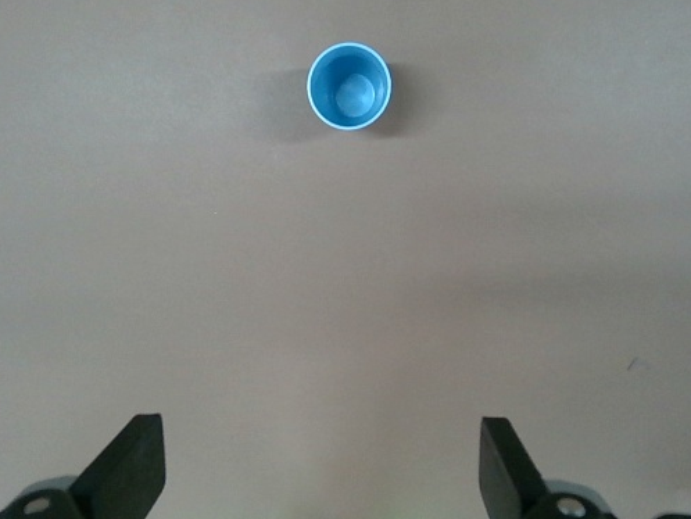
In this image, the depth of point (96, 315) is roughly 65.6 cm.
The direct distance between point (362, 318) and point (629, 22) works out to 43.7 cm.
Checking point (629, 22) against point (208, 480), the farther from the camera turns out to be point (208, 480).
Relative to the camera, point (415, 140) sits at a depth of 59.5 cm.
Point (276, 174) is at a depth of 61.0 cm.
Point (124, 317) is at a depth of 65.5 cm.
In the real scene, point (415, 140) and point (276, 174) are separated by 16.1 cm, point to point.
Relative to the camera, point (362, 318) sits at a depth of 64.1 cm.
